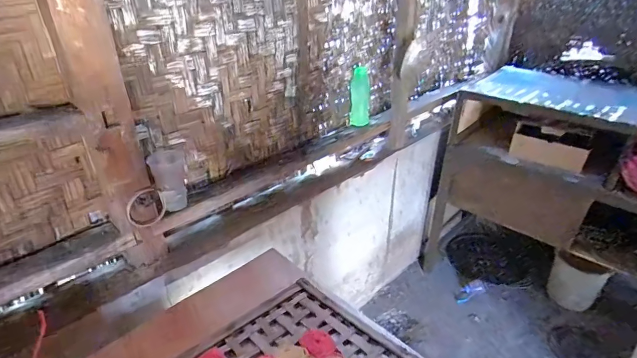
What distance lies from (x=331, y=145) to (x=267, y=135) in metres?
0.28

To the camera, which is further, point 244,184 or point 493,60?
point 493,60

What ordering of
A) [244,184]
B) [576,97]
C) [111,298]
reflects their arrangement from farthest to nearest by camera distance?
1. [576,97]
2. [244,184]
3. [111,298]

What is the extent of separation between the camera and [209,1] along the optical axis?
847mm

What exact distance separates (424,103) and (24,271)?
1511 mm

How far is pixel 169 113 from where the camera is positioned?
0.89m

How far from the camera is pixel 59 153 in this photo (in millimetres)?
759

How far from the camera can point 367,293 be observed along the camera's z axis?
5.453 ft

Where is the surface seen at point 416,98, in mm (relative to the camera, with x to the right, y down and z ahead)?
(406, -337, 1637)

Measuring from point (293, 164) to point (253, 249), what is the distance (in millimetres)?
324

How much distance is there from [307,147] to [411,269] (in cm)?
92.0

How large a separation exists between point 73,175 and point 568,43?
1.90 meters

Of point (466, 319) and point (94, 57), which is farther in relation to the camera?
point (466, 319)

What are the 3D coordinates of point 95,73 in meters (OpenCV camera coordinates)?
(-0.391, -0.184, 0.671)

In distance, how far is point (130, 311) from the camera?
0.88m

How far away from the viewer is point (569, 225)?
56.00 inches

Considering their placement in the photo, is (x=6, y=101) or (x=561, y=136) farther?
(x=561, y=136)

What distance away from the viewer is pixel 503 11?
5.644 ft

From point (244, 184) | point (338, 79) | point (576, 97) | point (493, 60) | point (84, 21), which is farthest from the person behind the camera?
point (493, 60)

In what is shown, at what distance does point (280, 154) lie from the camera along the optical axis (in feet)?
3.92

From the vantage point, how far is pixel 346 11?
45.32 inches

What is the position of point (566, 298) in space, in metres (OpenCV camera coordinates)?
(1.095, 0.528, 1.747)

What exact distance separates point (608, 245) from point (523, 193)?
1.036 ft
